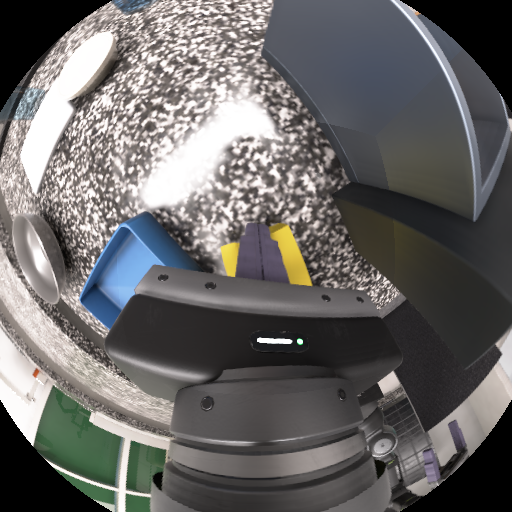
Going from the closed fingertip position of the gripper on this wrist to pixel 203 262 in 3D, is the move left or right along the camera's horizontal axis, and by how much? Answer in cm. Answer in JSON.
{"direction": "left", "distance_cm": 6.3}

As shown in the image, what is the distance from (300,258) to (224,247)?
8.2 cm

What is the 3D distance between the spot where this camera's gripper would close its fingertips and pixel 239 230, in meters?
0.020

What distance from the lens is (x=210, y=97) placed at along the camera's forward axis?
0.122 meters

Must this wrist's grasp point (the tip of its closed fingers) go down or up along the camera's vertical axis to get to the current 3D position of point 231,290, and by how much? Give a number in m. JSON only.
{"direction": "down", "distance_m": 0.037}

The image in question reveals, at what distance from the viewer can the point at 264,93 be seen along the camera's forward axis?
0.124m

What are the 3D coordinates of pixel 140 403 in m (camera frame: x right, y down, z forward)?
(-0.465, 0.593, 0.423)

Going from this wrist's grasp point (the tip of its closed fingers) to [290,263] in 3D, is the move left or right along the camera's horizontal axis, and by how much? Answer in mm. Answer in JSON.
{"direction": "right", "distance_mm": 36}

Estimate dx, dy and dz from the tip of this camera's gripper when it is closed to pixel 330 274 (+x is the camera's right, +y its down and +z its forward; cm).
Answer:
(10.4, 4.9, 4.6)

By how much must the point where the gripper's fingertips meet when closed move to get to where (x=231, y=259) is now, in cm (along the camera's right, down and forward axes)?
(-2.5, 2.6, -0.7)

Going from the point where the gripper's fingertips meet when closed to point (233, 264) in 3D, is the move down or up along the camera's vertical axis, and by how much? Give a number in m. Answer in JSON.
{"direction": "down", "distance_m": 0.031}

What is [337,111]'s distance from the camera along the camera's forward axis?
10.0cm

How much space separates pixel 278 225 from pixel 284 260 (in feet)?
0.124

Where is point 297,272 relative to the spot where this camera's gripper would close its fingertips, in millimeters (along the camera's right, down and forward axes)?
(45, 41, 3)

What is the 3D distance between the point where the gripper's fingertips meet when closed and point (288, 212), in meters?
0.043

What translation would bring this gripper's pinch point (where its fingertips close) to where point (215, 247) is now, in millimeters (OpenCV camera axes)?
(-46, 13, 14)

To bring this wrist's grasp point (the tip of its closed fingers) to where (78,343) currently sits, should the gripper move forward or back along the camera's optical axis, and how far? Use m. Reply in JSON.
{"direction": "forward", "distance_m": 0.057}

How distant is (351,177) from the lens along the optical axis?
16.2cm

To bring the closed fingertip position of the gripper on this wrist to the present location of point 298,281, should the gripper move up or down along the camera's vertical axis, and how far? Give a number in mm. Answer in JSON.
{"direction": "down", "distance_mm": 51}

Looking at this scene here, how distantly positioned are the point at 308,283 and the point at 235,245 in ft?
0.303
